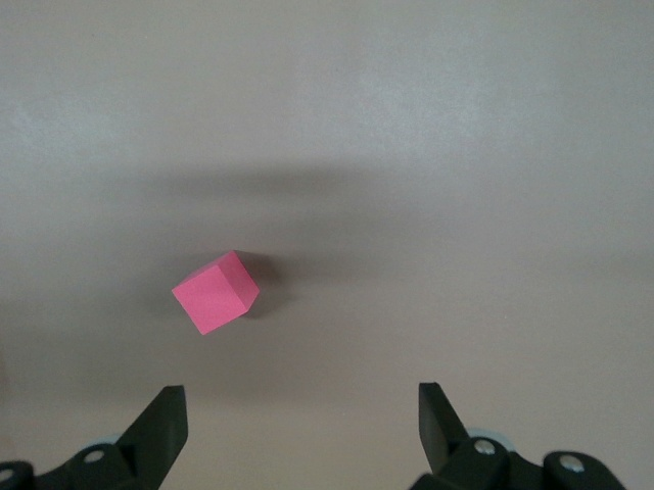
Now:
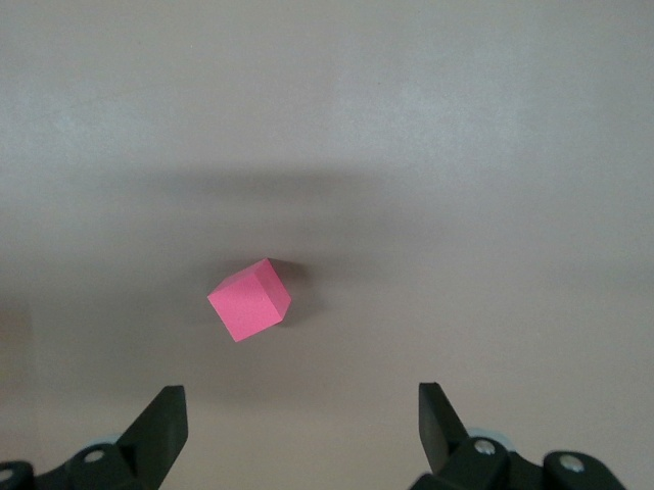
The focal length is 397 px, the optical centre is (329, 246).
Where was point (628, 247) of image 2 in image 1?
[591, 227]
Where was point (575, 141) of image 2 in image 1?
[534, 123]
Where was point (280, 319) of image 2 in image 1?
[246, 310]
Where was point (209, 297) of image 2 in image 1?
[174, 290]
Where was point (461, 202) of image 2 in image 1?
[424, 188]
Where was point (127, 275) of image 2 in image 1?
[94, 272]
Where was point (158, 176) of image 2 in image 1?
[120, 170]
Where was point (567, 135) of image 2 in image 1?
[526, 117]
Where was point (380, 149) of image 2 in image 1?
[341, 137]
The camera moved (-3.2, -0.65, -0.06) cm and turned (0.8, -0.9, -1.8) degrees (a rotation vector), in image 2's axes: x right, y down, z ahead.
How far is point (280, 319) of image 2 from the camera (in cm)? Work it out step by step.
Same point in image 1: (246, 310)
Lens distortion: small
Corrected for the turn = (246, 310) rotated by (-0.8, 0.9, 1.8) degrees = (250, 313)
Shift in x = 250 - 280 = -30 px
Pixels from centre = 250 - 329 = -79 px
Depth = (focal length · move right - pixels from centre · move ahead) / shift = (397 · (-3.2) - (-79) · (-0.06)) / (-30) = (-1270.4 - 4.74) / (-30) = -1275.14 / (-30) = 42.5 cm
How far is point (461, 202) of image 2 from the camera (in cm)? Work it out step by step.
Same point in image 1: (424, 188)
Lens distortion: small
Corrected for the turn = (424, 188) rotated by (-0.8, 0.9, 1.8) degrees = (432, 197)
Shift in x = 432 - 461 = -29 px
Pixels from centre = 432 - 329 = 103 px
Depth = (focal length · move right - pixels from centre · move ahead) / shift = (397 · (-3.2) - 103 · (-0.06)) / (-29) = (-1270.4 - (-6.18)) / (-29) = -1264.22 / (-29) = 43.6 cm
